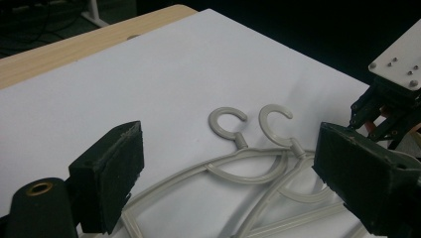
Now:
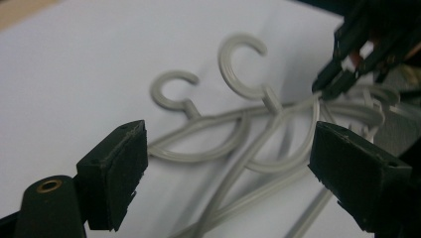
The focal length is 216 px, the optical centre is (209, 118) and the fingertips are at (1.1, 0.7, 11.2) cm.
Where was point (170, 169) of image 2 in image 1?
[221, 185]
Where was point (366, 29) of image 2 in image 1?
[377, 107]
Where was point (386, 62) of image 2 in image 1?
[392, 135]
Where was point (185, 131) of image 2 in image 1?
[234, 157]
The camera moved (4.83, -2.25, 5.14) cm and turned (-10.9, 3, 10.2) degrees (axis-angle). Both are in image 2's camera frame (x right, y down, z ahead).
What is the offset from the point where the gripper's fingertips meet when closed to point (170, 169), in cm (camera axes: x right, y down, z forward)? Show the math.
Same point in image 1: (221, 185)
Lens distortion: small
Corrected for the turn = (221, 185) rotated by (10.9, -3, -10.2) degrees = (217, 140)
Shift in x = 217 - 170 = 47 px
Pixels from centre = 217 - 209 = 8 px
Depth = (focal length × move right - pixels from centre × move ahead) / shift = (216 × 4.83 - 8 × 5.14) / 47 = (1043.28 - 41.12) / 47 = 1002.16 / 47 = 21.3 cm
Right of the camera = (x - centre x) × depth / focal length = (170 - 209) × 21.3 / 216 = -3.8 cm
Down from the camera = (y - centre y) × depth / focal length = (169 - 118) × 21.3 / 216 = 5.0 cm
Offset = (right, down, depth) - fingertips = (-3.8, 5.0, 21.3) - (1.1, 0.7, 11.2) = (-4.9, 4.3, 10.1) cm
Between the fingers? no
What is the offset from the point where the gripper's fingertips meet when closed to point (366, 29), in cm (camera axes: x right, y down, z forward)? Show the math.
Same point in image 1: (377, 107)
Lens distortion: small
Corrected for the turn = (377, 107) rotated by (10.9, -3, -10.2) degrees = (358, 37)
Shift in x = 358 - 366 = -8 px, too small to triangulate
Depth by eye ≈ 20.7 cm
Right of the camera ≈ 15.3 cm
Down from the camera ≈ -8.7 cm
Offset = (right, down, depth) - fingertips = (15.3, -8.7, 20.7) - (1.1, 0.7, 11.2) = (14.2, -9.4, 9.5) cm
Between the fingers? no
